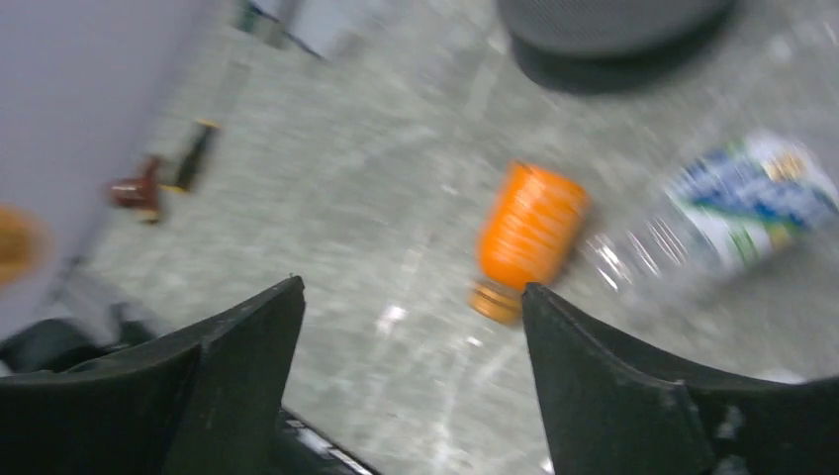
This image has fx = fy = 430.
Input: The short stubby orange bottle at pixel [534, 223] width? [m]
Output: 0.06 metres
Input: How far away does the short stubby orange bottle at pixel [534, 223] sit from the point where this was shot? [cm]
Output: 31 centimetres
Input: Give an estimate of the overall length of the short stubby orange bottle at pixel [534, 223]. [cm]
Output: 12 centimetres
